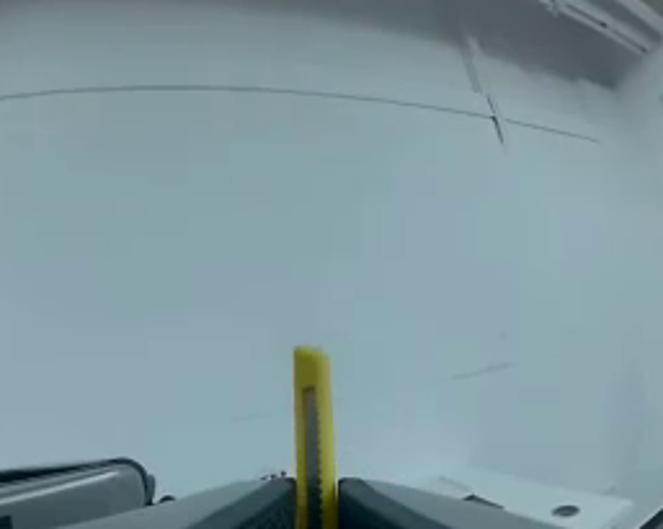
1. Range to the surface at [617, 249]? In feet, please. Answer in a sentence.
The distance from the camera to the surface at [617, 249] is 5.7 feet.
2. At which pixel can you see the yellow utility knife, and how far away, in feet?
[308, 439], 0.3 feet
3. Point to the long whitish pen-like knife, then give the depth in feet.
I can't tell, because I don't see any long whitish pen-like knife.
